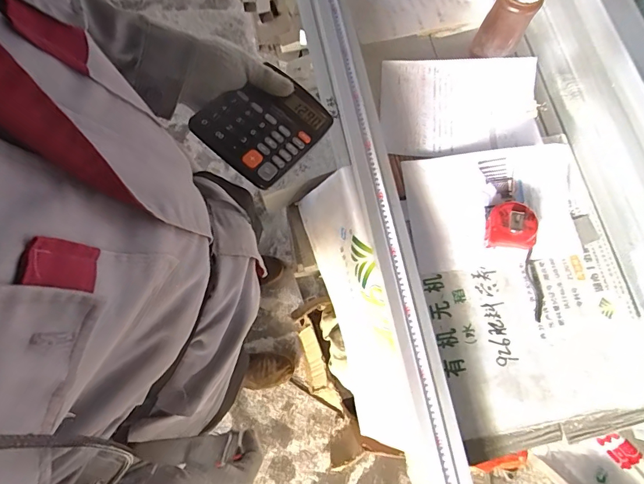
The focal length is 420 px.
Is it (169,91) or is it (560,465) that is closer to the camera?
(169,91)

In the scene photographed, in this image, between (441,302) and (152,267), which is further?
(441,302)

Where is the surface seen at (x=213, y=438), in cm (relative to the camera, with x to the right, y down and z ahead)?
(-10.0, 18.0, 39.0)

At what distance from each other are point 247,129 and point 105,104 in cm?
23.7

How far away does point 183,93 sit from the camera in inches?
18.67

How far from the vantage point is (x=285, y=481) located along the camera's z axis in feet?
3.901

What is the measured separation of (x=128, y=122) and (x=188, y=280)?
0.123 meters

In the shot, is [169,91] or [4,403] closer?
[4,403]

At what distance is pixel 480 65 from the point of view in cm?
80.8

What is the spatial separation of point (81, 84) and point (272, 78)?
293 mm

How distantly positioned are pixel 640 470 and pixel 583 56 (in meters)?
1.102

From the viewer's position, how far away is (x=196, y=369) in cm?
40.3

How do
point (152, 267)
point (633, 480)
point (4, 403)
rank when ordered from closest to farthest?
point (4, 403) < point (152, 267) < point (633, 480)

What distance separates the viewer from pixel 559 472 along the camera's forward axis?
117.7 centimetres

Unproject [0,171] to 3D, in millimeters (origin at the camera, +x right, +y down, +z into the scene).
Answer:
(-138, -30, 182)

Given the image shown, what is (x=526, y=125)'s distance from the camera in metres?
0.815

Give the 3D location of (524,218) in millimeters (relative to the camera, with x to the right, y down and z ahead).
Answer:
(346, -39, 724)

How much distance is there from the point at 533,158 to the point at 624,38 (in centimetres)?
28.0

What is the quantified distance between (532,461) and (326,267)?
2.833 feet

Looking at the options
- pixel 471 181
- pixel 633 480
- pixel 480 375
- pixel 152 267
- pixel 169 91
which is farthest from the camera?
pixel 633 480

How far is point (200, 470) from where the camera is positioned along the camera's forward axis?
19.55 inches

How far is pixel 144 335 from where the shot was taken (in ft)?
1.018

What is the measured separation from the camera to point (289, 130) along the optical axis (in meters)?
0.509
